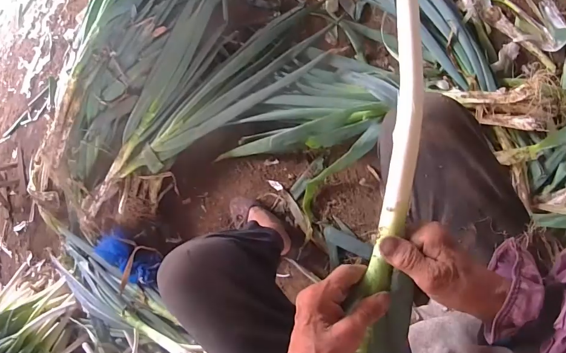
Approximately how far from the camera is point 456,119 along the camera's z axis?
0.389m

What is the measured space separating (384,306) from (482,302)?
88 millimetres

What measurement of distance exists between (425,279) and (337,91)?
61.7 centimetres

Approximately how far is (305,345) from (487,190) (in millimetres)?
244

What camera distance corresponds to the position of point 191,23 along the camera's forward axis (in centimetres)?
96.1

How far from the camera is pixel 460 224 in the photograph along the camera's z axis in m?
0.385

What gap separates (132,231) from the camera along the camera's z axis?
1022 mm

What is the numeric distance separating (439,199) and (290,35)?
27.94 inches

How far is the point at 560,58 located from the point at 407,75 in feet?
2.205

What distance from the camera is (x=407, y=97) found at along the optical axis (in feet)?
1.035

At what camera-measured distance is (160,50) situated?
977mm

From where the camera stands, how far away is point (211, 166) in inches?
39.76

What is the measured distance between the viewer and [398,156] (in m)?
0.320

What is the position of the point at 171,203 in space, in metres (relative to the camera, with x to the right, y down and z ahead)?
(-0.321, 0.083, 1.048)

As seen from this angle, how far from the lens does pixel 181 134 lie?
982 mm

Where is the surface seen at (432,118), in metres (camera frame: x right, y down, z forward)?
(0.170, -0.062, 0.396)

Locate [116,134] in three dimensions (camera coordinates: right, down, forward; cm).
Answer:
(-49.7, -12.0, 103.1)
